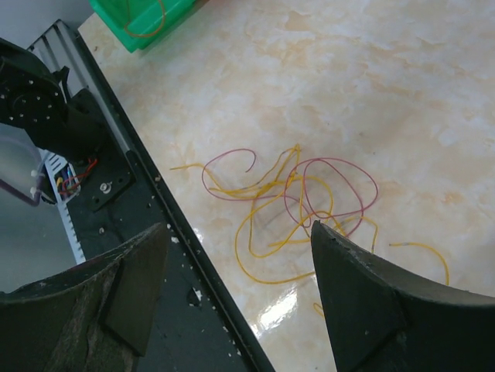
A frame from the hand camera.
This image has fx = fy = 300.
Does the green tray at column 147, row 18 sit on the left-hand side of the gripper in this picture? Return a boolean. -> True
Please report the distance between the lens and the green tray. [millimetres] -> Around 400 mm.
